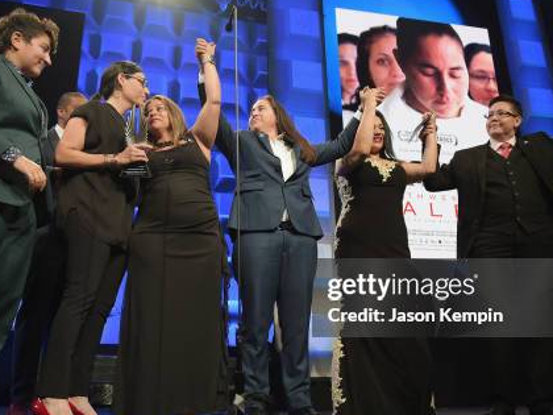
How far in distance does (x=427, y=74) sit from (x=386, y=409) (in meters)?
3.15

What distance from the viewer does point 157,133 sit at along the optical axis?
229cm

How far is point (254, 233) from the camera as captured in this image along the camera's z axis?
2.33m

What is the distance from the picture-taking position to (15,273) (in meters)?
1.78

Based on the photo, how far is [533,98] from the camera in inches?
206

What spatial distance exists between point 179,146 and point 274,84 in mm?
2540

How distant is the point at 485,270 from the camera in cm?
272

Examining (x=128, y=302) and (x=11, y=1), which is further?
(x=11, y=1)

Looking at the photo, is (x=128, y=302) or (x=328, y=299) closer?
(x=128, y=302)

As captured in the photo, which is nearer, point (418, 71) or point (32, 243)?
point (32, 243)

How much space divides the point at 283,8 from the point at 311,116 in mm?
1027

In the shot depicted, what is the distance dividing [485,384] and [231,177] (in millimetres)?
2247

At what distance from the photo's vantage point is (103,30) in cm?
444

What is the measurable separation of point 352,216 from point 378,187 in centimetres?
18

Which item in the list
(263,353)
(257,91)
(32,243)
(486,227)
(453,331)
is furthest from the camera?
(257,91)

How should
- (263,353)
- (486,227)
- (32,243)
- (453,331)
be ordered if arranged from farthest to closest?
1. (453,331)
2. (486,227)
3. (263,353)
4. (32,243)

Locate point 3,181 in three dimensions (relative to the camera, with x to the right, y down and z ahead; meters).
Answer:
(-0.86, -0.08, 1.70)

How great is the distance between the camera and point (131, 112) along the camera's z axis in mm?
2334

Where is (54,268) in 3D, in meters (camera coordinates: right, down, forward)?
(-0.90, 0.25, 2.22)

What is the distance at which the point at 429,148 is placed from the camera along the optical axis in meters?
2.88

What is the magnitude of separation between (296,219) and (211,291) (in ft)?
1.68

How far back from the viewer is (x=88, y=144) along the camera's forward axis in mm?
2031

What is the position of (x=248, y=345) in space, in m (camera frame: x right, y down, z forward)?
(-0.12, 0.56, 2.26)
